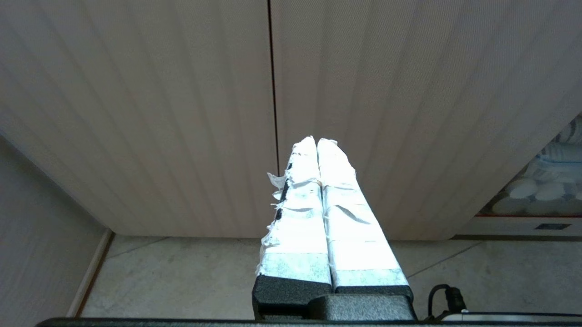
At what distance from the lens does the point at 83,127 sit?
1.409 ft

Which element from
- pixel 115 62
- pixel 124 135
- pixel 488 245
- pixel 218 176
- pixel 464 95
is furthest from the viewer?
pixel 488 245

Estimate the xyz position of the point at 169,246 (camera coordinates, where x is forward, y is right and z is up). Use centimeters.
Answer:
(77.5, -32.5, -20.5)

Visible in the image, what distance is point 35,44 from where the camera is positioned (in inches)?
12.89

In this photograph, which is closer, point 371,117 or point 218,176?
point 371,117

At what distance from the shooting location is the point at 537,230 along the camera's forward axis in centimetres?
72.1

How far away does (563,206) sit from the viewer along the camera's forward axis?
0.705 meters

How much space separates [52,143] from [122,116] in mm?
157

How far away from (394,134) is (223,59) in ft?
0.846

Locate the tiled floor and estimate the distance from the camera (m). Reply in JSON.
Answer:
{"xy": [181, 273], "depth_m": 0.732}

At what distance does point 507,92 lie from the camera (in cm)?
37.0

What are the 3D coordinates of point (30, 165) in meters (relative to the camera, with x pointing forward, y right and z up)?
(0.540, -0.486, 0.008)

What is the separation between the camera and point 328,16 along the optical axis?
0.296 meters

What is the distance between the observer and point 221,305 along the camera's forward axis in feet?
2.250

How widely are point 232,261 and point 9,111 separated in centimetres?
52.6

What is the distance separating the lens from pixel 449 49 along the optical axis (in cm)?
32.4

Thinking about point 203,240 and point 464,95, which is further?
point 203,240

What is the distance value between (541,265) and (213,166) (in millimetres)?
838
